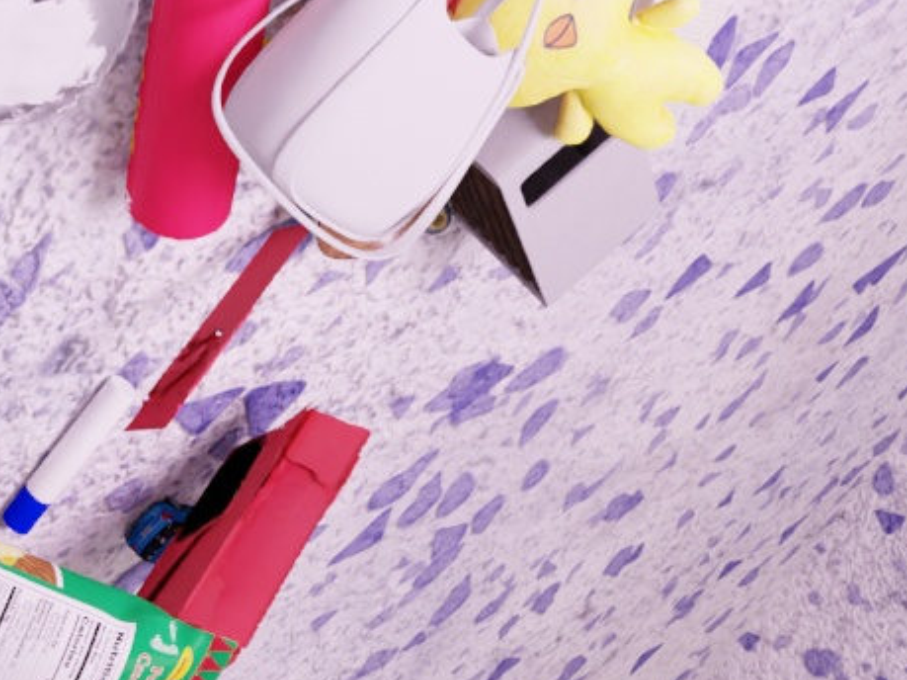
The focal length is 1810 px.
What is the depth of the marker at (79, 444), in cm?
128.2
